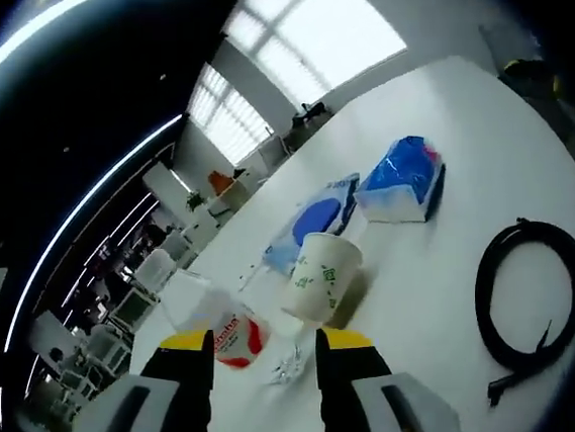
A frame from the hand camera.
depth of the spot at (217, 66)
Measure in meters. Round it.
Maybe 3.23 meters.
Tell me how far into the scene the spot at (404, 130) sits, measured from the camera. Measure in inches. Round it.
18 inches from the camera.
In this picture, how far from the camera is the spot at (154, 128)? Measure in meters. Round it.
Looks like 3.92 meters.
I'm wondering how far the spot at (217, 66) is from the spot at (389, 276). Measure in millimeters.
About 4465 millimeters apart.
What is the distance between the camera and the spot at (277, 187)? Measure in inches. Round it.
Close to 35 inches.
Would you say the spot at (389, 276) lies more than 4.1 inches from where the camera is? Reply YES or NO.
YES.
